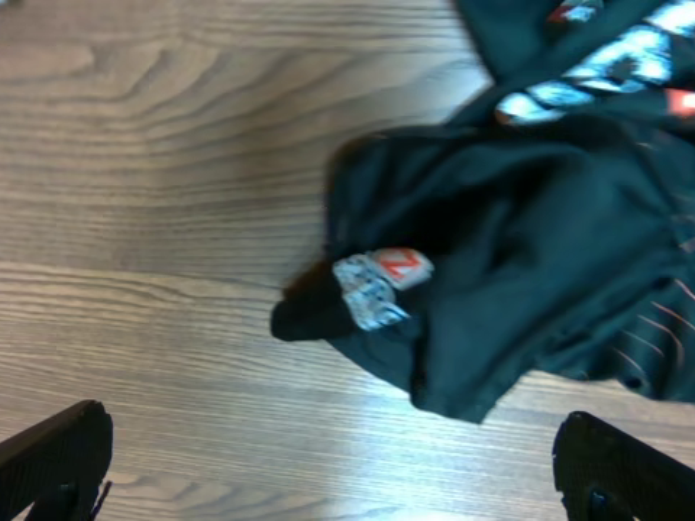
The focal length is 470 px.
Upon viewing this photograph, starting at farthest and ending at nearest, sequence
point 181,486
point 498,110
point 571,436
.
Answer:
point 181,486
point 498,110
point 571,436

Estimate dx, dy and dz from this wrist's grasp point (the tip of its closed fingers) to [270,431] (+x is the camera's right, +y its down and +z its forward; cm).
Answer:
(-4.8, 7.9, 21.4)

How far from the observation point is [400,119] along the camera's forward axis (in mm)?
232

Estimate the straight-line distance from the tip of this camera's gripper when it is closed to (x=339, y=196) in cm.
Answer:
14.4

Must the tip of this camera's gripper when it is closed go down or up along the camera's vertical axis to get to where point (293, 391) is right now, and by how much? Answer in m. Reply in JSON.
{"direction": "down", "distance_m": 0.049}

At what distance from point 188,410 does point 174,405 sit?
10mm

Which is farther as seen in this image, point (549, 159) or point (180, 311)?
point (180, 311)

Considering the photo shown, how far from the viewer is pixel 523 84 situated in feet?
0.672

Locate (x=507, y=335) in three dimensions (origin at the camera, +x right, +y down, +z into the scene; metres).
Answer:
(0.083, 0.039, 0.246)

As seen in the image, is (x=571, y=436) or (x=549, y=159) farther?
(x=549, y=159)

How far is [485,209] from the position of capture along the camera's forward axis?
202 millimetres

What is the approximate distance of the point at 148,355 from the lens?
0.968 feet

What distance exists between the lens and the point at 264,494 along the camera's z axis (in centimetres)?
33.1

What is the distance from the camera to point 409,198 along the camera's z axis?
8.05 inches

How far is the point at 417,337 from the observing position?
0.822ft

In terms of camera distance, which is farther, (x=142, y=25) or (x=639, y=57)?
(x=142, y=25)

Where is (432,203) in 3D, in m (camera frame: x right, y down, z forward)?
(0.037, -0.025, 0.206)

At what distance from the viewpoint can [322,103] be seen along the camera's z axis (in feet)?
0.761

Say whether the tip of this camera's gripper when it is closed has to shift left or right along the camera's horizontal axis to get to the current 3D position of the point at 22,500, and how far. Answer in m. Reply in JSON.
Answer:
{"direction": "left", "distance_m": 0.042}

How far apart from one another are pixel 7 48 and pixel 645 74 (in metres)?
0.297

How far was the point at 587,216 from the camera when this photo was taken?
195 millimetres

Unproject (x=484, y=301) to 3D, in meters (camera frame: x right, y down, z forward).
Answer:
(0.065, 0.020, 0.227)

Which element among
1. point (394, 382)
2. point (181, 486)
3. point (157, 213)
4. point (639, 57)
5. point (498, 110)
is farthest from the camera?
point (181, 486)

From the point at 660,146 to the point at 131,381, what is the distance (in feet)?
1.038

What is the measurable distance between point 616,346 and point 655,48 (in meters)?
0.142

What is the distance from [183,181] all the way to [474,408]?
0.208 meters

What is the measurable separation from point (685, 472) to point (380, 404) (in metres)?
0.236
